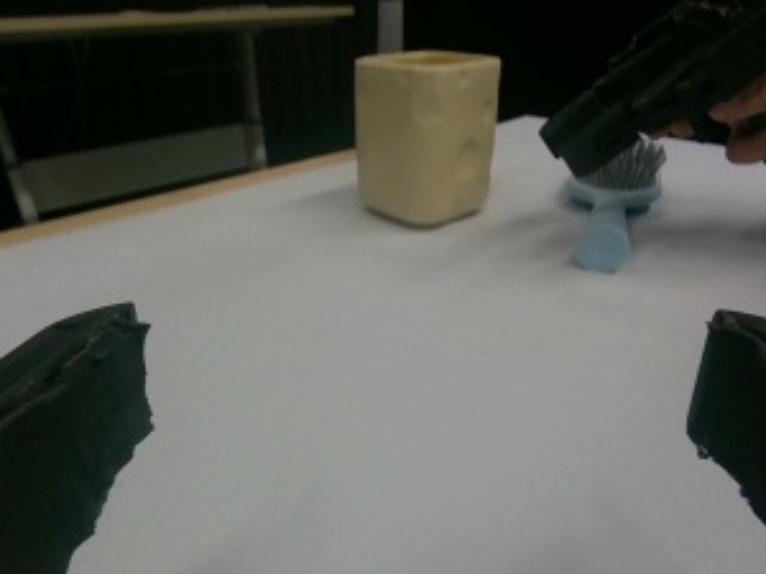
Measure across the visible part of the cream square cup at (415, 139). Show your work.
Real size ≈ 10.1 cm
Edges: (356, 139), (494, 139)
Size in pixels = 494 − 356 = 138 px
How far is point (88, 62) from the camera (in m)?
1.72
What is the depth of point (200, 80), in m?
1.93
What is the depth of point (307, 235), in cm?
40.4
